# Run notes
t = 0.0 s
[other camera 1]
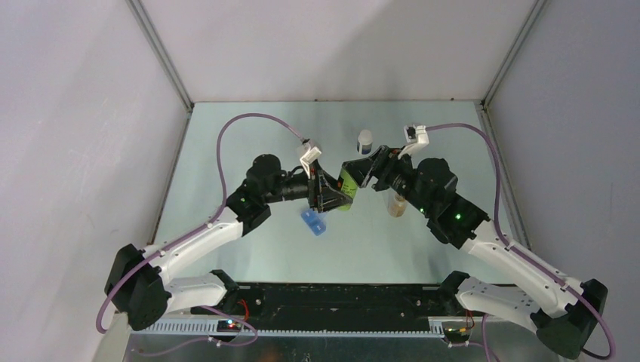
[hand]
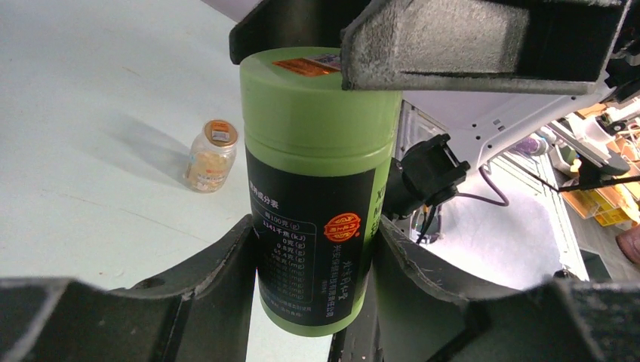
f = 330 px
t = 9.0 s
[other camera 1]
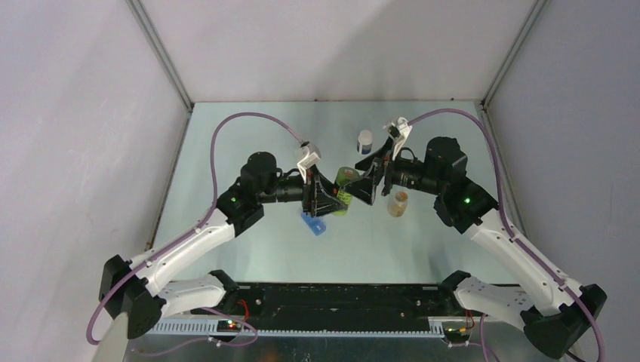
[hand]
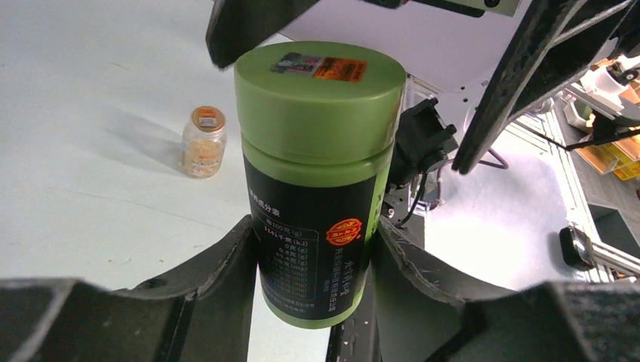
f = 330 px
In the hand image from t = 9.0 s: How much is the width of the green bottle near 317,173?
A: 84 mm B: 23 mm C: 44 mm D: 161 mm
C
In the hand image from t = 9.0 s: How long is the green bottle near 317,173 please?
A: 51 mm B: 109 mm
B
